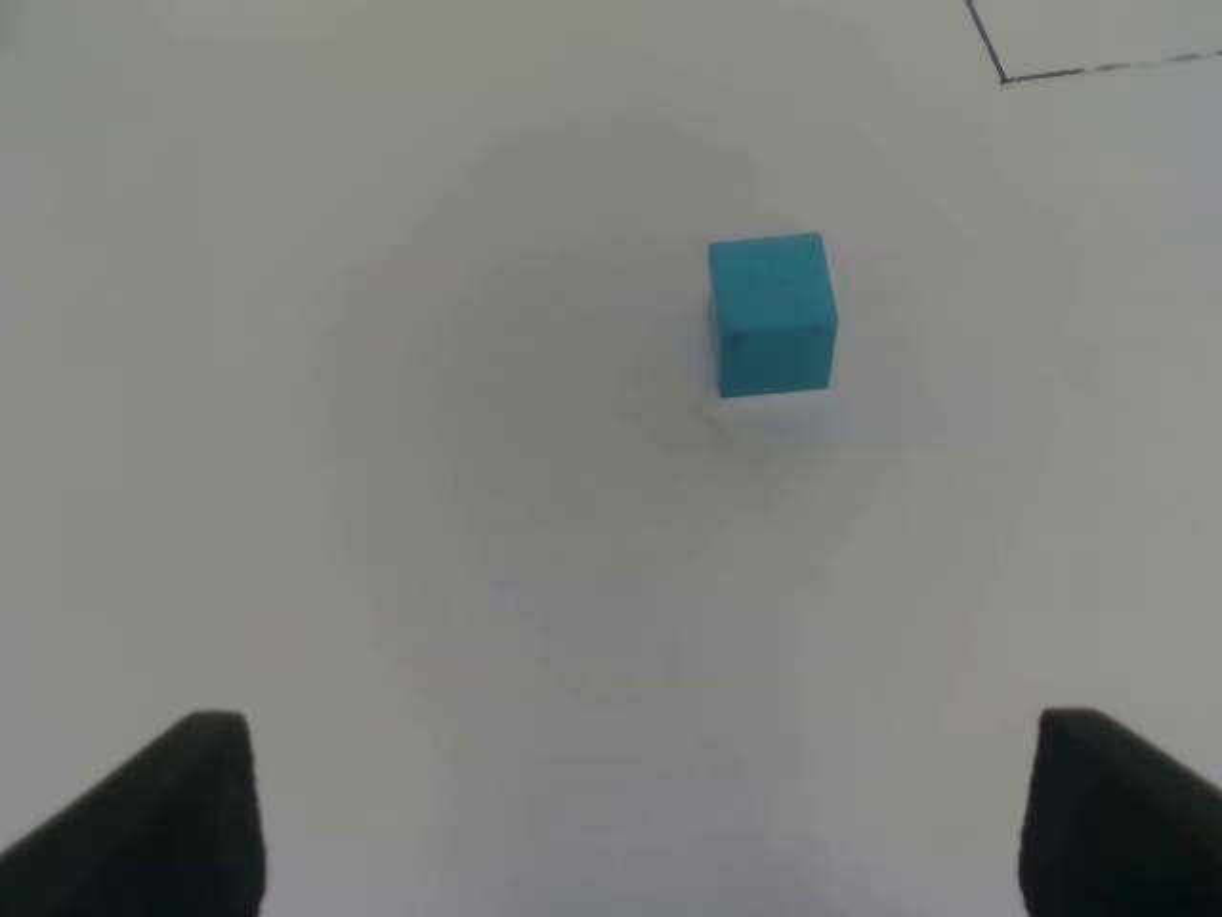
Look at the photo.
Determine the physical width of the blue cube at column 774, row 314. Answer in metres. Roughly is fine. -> 0.04
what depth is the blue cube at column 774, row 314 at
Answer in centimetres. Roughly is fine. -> 39
